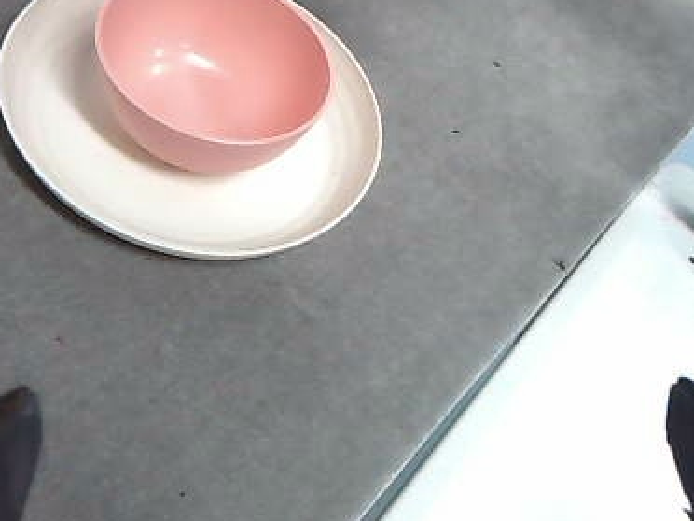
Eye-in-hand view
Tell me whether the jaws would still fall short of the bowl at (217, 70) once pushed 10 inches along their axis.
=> yes
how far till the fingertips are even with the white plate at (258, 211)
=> 30.9 centimetres
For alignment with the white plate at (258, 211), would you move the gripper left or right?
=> left
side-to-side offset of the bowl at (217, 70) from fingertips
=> 8.1 centimetres left
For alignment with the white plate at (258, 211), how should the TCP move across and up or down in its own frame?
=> 5.3 centimetres left and 8.9 centimetres down
